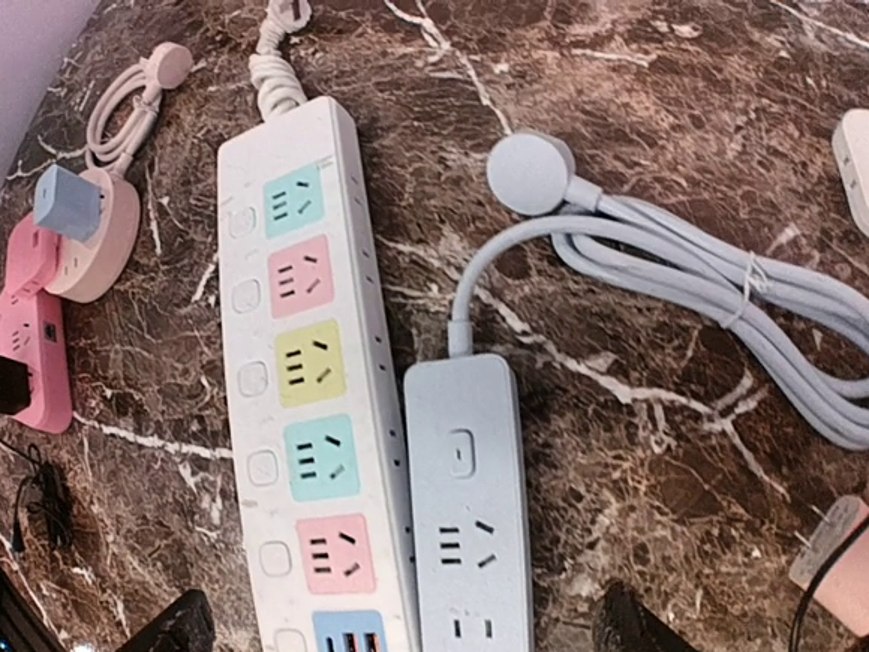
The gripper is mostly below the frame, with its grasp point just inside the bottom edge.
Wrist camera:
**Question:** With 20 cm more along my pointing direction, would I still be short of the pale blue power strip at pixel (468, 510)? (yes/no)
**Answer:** No

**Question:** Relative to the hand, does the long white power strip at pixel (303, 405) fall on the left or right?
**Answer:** Left

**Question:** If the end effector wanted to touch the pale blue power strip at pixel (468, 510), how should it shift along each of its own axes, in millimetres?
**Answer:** 25 mm right, 47 mm down and 85 mm forward

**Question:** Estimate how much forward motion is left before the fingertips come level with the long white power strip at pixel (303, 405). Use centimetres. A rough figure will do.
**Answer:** 13 cm

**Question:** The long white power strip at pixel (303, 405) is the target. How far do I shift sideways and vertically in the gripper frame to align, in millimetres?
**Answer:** 44 mm left and 26 mm down

